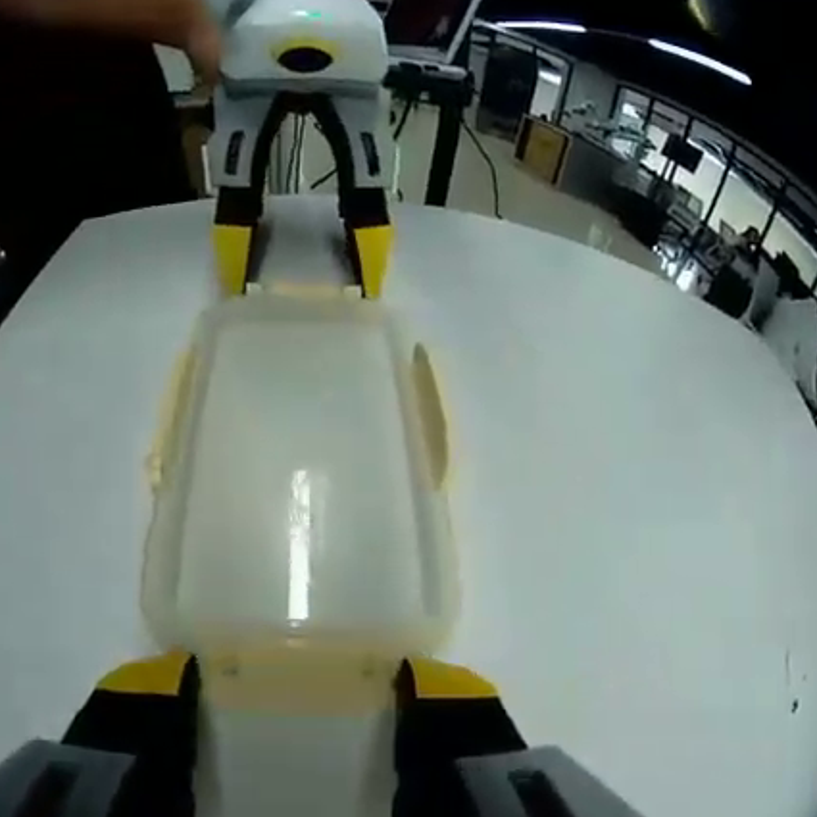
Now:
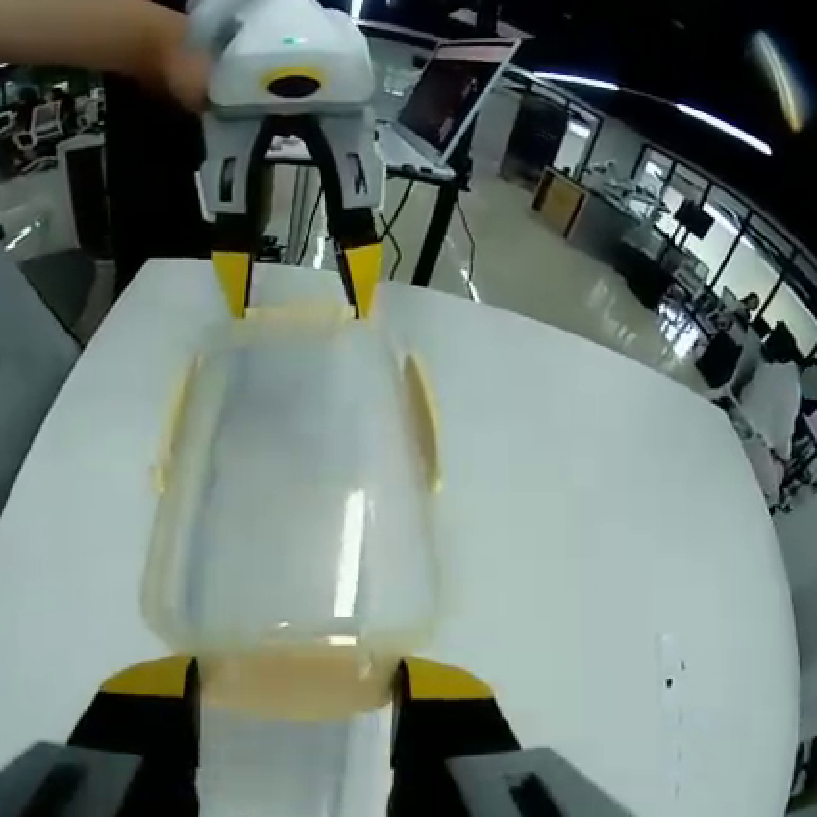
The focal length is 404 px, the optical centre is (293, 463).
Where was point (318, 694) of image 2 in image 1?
moved
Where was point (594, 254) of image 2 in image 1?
[585, 197]
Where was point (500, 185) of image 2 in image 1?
[479, 138]
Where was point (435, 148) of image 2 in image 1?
[434, 48]
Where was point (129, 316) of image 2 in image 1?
[46, 294]
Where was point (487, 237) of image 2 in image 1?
[475, 189]
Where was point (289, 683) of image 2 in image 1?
moved
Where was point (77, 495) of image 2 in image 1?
out of view
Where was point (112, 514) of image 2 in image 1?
[8, 629]
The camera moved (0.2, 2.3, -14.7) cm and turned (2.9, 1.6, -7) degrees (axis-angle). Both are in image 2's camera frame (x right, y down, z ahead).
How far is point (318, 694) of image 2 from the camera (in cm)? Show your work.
Match in image 1: it moved, so can't triangulate
Depth ≈ 10.6 cm
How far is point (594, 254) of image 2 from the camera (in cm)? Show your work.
Match in image 1: (585, 197)
Lens distortion: too large to triangulate
Depth ≈ 317.8 cm
